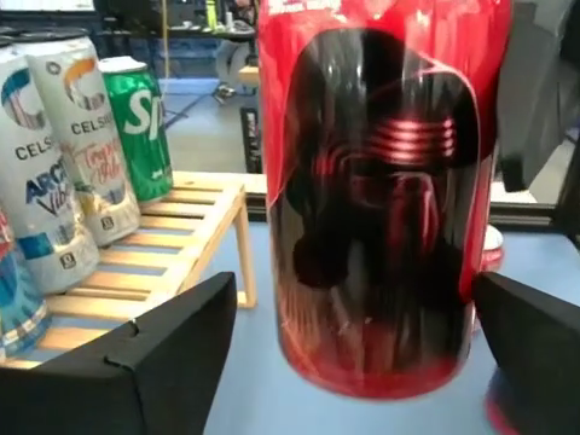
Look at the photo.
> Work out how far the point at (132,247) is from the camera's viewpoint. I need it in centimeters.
Measured from the camera, the point at (132,247) is 33.0cm away.
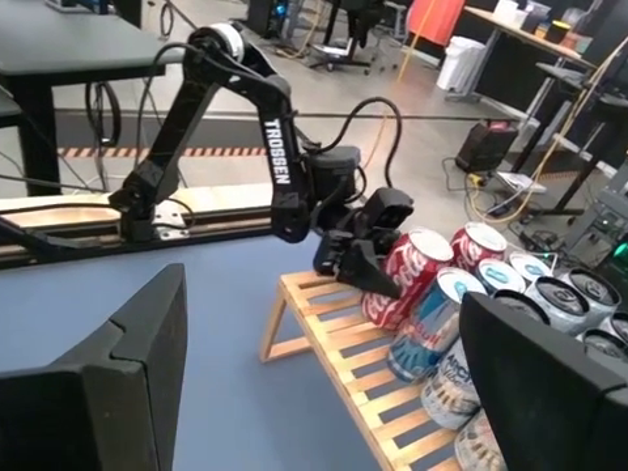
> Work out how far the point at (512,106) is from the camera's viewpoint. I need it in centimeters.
Measured from the camera, the point at (512,106) is 522.8cm away.
